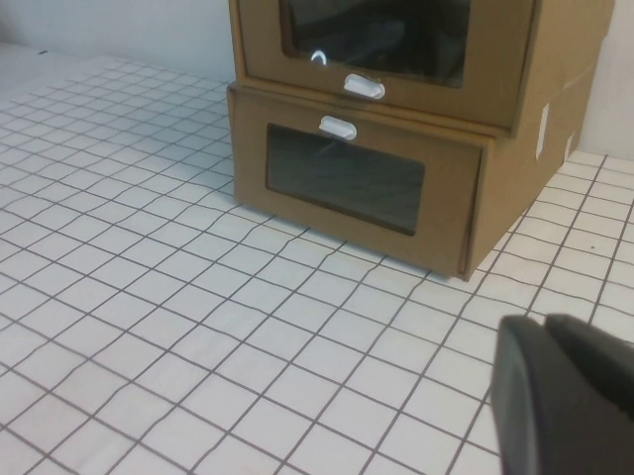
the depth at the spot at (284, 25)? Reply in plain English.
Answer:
About 54.9 centimetres from the camera.
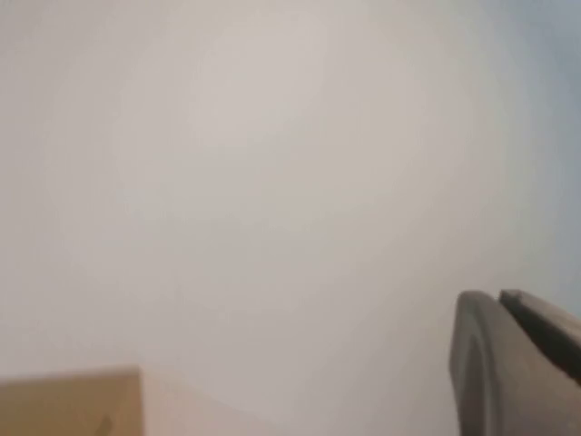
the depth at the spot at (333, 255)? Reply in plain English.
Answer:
About 65.2 centimetres from the camera.
